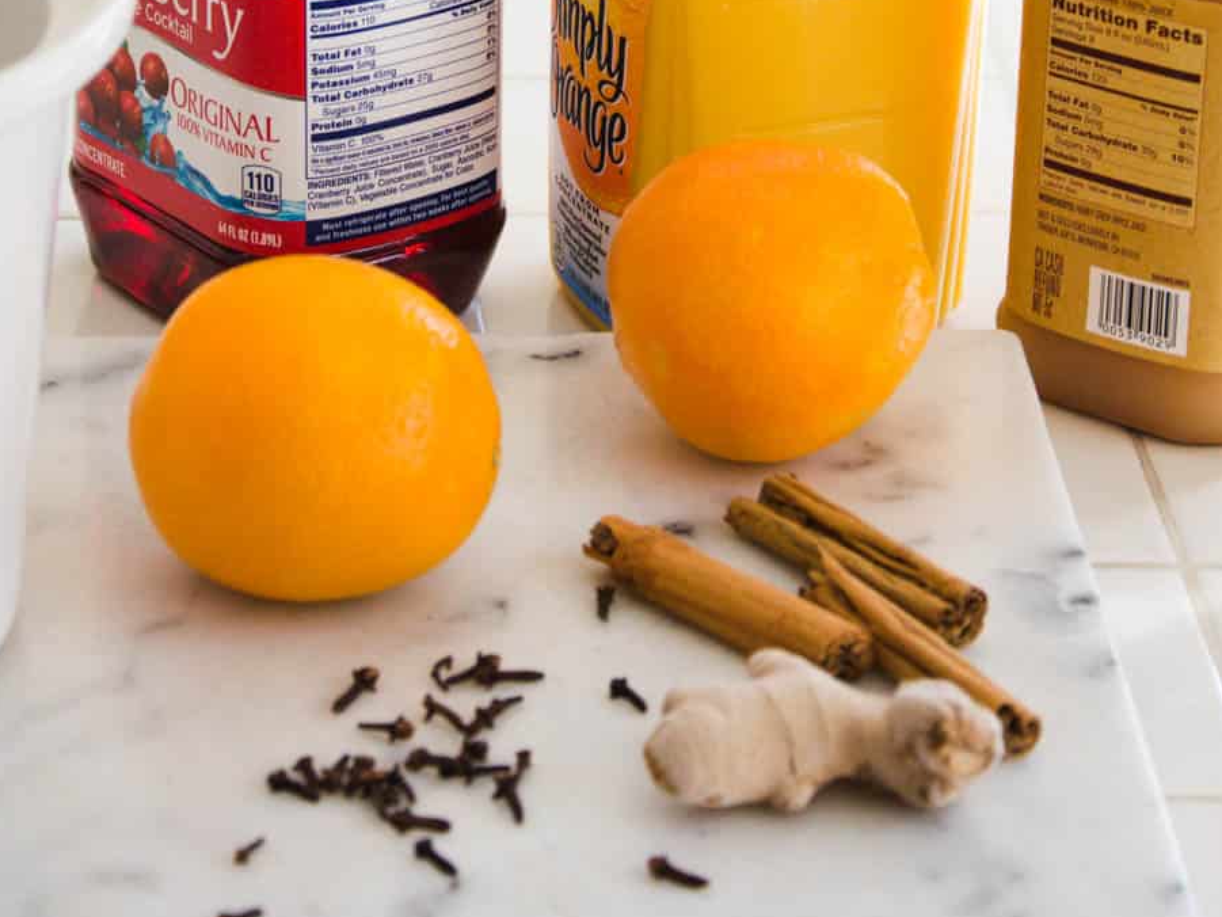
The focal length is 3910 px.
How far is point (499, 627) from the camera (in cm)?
95.0
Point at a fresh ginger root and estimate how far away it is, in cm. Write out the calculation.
Pixel: (818, 738)
Endpoints: (644, 744), (1001, 738)
Size in pixels = √((1001 - 644)² + (744 - 738)²) = 357 px
True size ≈ 8.0 cm
Distance = focal length × true size / size in pixels = 3910 × 8.0 / 357 = 87.6 cm
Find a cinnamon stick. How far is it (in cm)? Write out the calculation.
Pixel: (726, 597)
Endpoints: (589, 536), (872, 664)
Size in pixels = √((872 - 589)² + (664 - 536)²) = 311 px
True size ≈ 7.5 cm
Distance = focal length × true size / size in pixels = 3910 × 7.5 / 311 = 94.3 cm
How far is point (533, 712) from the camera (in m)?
0.921
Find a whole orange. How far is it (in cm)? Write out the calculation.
Pixel: (315, 429)
Endpoints: (130, 423), (501, 433)
Size in pixels = √((501 - 130)² + (433 - 423)²) = 371 px
True size ≈ 8.8 cm
Distance = focal length × true size / size in pixels = 3910 × 8.8 / 371 = 92.7 cm
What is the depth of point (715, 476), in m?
1.010
